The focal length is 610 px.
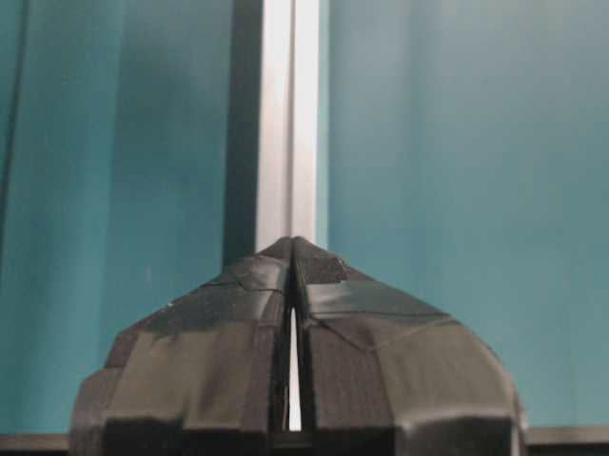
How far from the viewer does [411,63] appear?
0.387 m

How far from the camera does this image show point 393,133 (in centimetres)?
37.8

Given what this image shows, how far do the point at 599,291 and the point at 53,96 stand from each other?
0.355 metres

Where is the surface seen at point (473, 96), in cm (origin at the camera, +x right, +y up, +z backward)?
(11.4, 8.1, -38.4)

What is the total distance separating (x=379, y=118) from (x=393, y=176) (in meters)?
0.038

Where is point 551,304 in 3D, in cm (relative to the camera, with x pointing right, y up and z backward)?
(15.4, -4.8, -36.0)

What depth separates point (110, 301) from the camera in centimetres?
35.3

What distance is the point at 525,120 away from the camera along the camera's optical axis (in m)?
0.381

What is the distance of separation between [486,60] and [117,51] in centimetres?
23.7

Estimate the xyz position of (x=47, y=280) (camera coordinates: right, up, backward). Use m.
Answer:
(-0.145, -0.033, -0.355)

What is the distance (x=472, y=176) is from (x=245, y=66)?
15.8cm

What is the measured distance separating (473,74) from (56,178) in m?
0.268

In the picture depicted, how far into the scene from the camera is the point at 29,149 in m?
0.370

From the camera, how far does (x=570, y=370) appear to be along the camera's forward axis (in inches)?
13.89

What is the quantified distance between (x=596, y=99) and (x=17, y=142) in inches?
14.34

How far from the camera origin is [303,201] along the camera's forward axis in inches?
12.44

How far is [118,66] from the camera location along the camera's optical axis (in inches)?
15.09

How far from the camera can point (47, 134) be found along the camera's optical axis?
1.222 feet
